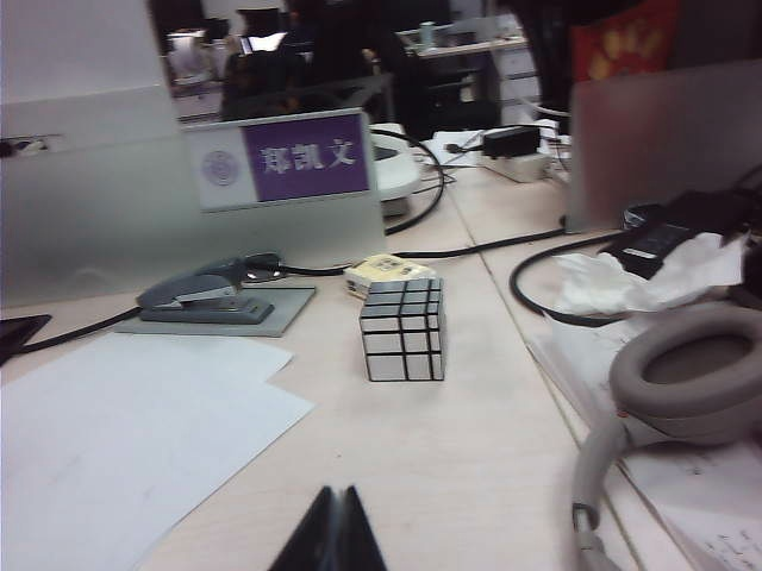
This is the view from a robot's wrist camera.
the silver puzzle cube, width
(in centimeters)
6.0 centimetres.

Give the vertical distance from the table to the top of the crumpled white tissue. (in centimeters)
6.3 centimetres.

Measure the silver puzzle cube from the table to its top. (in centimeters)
5.8 centimetres.

